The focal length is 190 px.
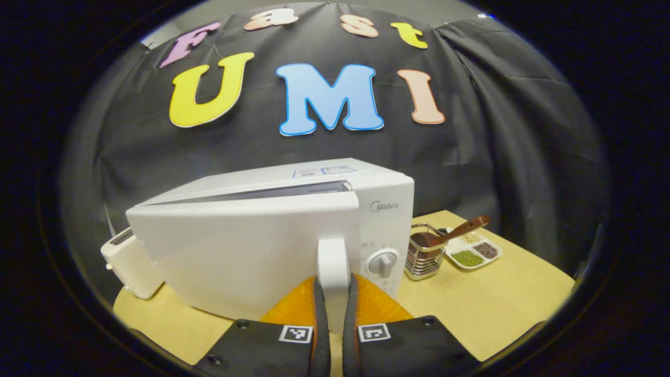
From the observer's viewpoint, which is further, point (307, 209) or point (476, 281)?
point (476, 281)

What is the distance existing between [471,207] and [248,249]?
37.46 inches

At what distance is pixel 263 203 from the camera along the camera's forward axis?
140mm

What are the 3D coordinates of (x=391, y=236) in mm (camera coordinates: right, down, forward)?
(68, 66, 205)

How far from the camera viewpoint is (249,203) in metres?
0.139

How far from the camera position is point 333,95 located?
54.9 centimetres

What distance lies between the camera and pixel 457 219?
1.926ft

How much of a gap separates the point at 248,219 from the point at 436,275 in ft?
1.358

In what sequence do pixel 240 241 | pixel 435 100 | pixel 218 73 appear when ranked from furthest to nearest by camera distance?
pixel 435 100 → pixel 218 73 → pixel 240 241

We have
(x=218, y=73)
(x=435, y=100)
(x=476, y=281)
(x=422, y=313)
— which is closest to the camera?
(x=422, y=313)

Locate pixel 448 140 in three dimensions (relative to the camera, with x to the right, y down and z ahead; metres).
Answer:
(0.505, -0.247, 0.673)

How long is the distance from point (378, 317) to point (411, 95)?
0.817m

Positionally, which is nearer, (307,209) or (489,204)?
(307,209)

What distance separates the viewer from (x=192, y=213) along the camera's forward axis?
0.127 meters

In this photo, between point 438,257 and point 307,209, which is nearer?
point 307,209

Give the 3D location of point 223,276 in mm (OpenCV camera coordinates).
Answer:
(-121, 107, 149)

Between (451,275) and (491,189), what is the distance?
74.8 centimetres

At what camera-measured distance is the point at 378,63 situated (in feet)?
1.862

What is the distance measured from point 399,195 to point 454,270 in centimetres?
33.9

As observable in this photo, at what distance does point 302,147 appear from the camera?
566 millimetres

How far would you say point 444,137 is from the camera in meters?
0.668

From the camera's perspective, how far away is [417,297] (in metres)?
0.272

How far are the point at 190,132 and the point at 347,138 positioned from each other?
53.9 cm
